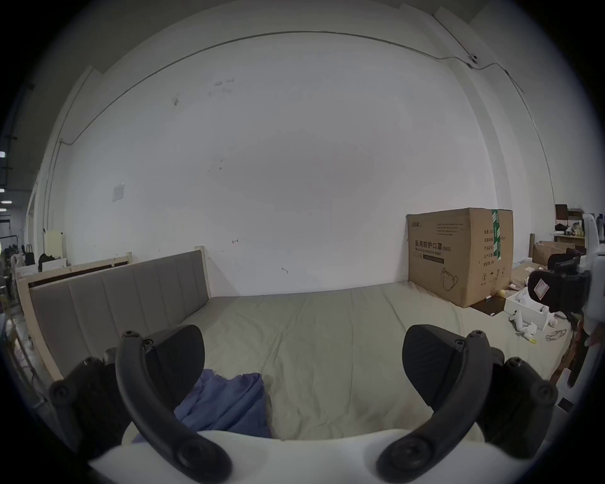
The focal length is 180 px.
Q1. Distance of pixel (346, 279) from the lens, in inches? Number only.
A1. 48

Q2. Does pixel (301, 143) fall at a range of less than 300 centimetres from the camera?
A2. Yes

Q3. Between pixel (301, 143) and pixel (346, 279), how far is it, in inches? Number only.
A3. 40

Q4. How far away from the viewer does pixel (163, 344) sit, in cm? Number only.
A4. 5

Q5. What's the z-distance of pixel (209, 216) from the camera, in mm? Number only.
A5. 1176

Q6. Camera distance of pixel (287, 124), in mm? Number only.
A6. 1134

